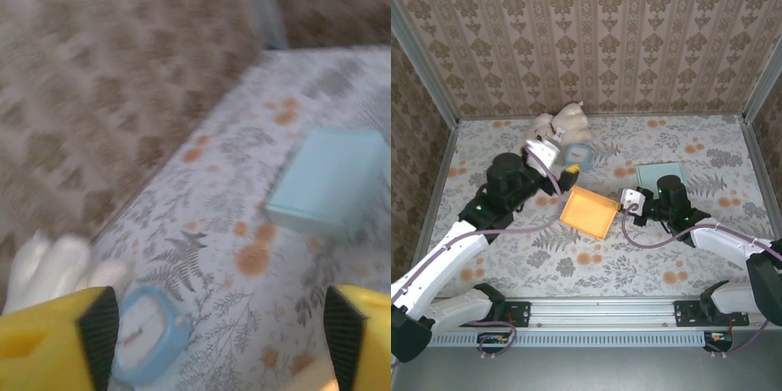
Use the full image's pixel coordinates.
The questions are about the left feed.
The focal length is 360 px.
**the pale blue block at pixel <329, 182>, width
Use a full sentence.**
To grasp the pale blue block at pixel <329, 182>, the gripper must open about 11.9 cm.

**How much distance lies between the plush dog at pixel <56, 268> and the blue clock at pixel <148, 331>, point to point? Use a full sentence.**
The direct distance between the plush dog at pixel <56, 268> and the blue clock at pixel <148, 331> works out to 12.5 cm.

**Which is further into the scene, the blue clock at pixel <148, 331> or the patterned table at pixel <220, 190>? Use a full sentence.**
Comparing the blue clock at pixel <148, 331> with the patterned table at pixel <220, 190>, the object at greater depth is the patterned table.

